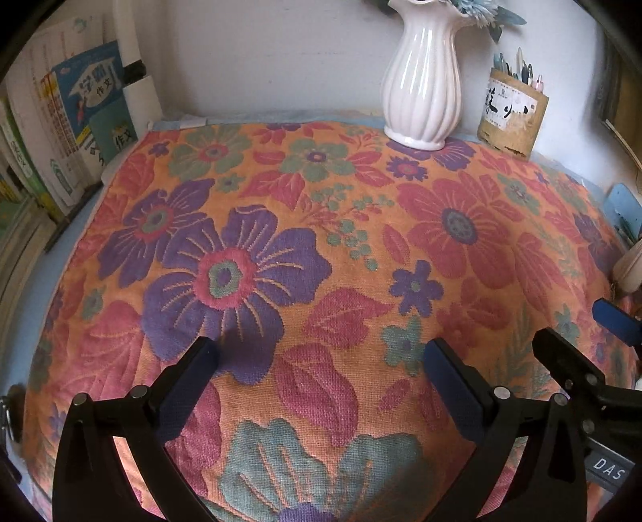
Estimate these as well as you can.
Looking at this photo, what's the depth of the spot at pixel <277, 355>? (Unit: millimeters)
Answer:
The camera is 109 millimeters from the spot at pixel <277, 355>.
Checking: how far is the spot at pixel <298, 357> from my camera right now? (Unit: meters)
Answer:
Maybe 0.109 meters.
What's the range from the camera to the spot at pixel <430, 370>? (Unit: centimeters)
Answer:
The depth is 9.8 centimeters.
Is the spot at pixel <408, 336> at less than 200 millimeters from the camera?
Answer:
yes
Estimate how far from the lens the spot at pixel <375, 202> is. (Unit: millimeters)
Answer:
It's about 172 millimeters away.
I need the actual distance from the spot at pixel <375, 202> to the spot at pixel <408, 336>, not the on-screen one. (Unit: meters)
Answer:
Best guess: 0.101 meters.
